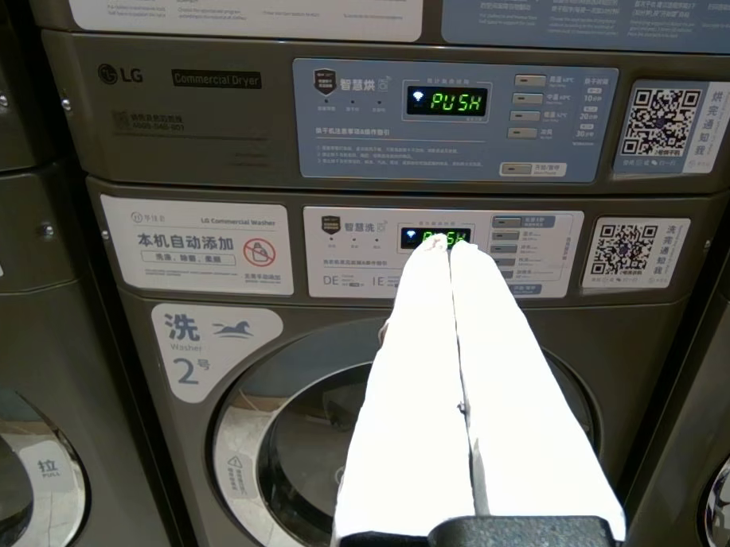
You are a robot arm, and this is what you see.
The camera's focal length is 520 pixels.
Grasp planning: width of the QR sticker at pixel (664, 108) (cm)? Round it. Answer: 6
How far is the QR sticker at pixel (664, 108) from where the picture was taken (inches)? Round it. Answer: 19
